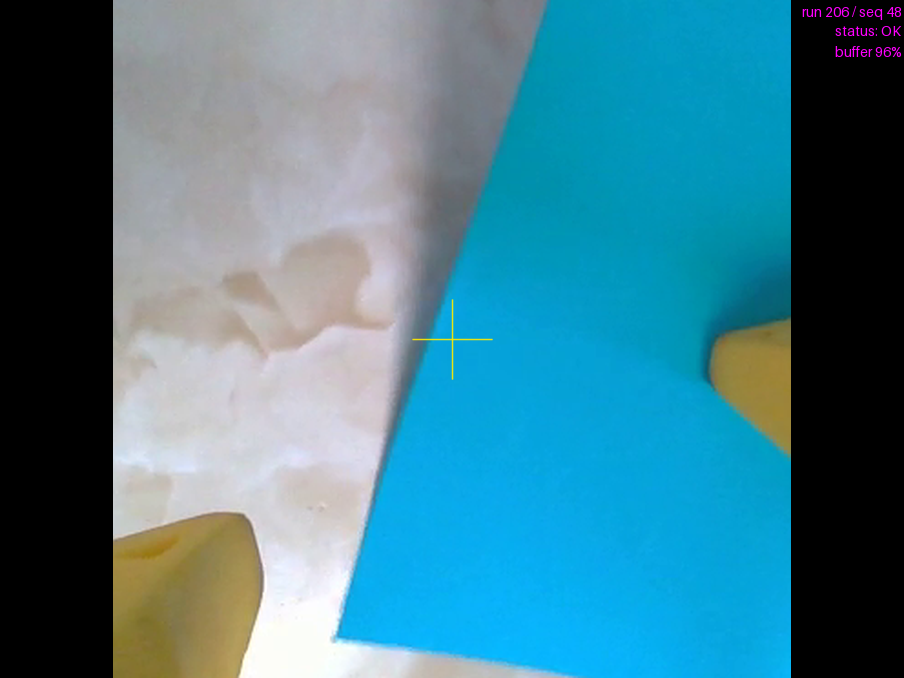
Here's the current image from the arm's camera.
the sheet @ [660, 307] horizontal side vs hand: Right.
